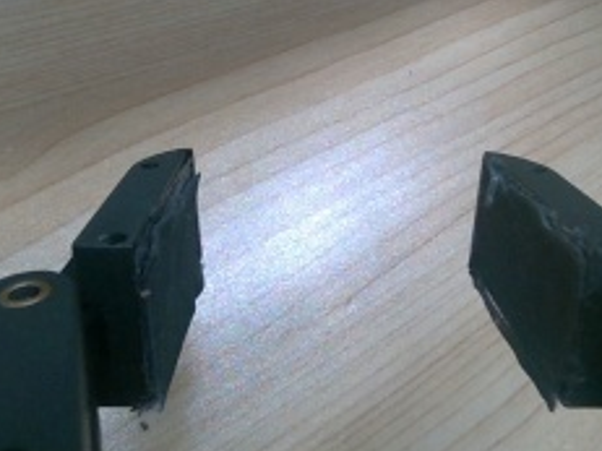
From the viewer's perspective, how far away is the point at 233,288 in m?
0.135

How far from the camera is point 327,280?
0.141 m

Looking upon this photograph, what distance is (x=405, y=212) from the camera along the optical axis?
15.6 centimetres

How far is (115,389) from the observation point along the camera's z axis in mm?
82

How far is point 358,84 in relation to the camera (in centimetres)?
17.6

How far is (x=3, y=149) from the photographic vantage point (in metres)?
0.140

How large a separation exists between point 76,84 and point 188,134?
0.034 meters

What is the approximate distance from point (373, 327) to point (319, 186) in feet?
0.134

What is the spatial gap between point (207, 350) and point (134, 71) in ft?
0.274

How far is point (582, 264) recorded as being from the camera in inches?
2.93

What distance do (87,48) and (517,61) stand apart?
14.3 cm

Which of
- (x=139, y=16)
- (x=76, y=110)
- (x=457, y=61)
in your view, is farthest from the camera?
(x=457, y=61)

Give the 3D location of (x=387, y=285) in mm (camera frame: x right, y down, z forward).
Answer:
(22, 15, 144)

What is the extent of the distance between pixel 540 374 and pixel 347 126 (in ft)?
0.320

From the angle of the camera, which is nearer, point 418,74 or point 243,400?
point 243,400

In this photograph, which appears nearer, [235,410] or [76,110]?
[235,410]

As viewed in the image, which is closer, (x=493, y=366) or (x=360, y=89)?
(x=493, y=366)

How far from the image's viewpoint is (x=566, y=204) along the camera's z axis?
0.085 metres

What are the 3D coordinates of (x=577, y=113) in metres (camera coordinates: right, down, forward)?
(0.094, -0.038, 0.191)

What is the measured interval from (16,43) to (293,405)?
0.406 ft

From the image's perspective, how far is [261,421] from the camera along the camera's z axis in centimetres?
12.2

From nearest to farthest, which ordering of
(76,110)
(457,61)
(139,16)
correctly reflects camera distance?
(76,110), (139,16), (457,61)

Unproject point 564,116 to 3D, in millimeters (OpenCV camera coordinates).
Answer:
(89, -37, 189)
